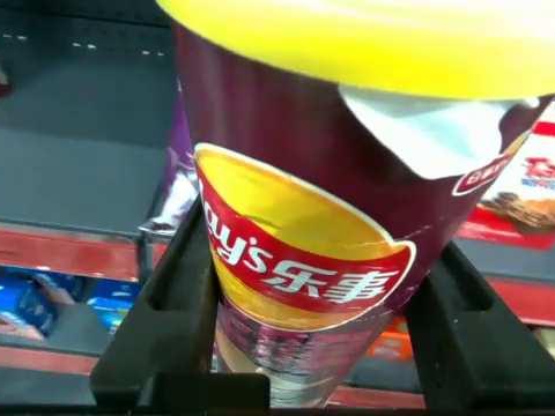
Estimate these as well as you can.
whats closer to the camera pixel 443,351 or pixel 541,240 Pixel 443,351
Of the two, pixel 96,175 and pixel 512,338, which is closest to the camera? Pixel 512,338
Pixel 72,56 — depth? Roughly 21.0in
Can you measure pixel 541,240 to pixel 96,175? Roughly 18.5in
